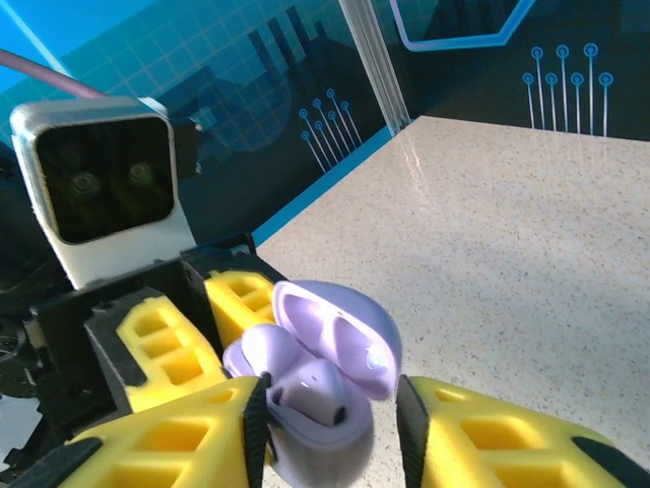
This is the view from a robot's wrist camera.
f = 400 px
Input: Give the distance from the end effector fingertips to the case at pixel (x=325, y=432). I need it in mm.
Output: 8 millimeters.
